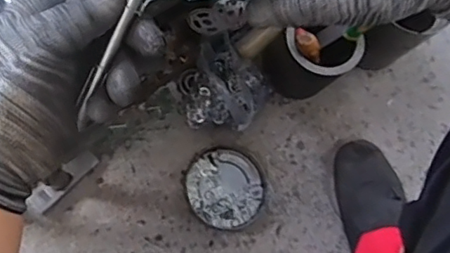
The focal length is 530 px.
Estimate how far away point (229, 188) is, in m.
0.821
